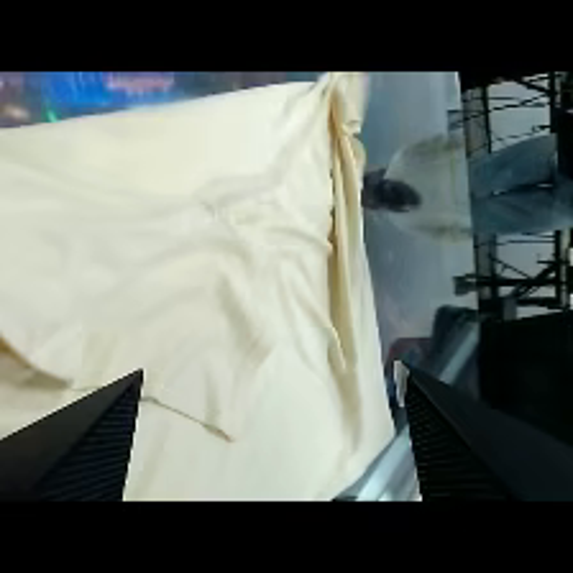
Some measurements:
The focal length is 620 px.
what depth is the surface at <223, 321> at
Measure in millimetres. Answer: About 485 millimetres.
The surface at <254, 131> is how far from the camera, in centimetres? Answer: About 52.6 centimetres.
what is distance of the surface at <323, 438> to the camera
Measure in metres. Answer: About 0.630 metres.
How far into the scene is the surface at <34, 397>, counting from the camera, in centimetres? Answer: About 33.5 centimetres.
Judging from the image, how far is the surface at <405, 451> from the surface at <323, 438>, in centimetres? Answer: About 27.7 centimetres.
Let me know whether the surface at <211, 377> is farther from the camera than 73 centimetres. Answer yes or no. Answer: No.
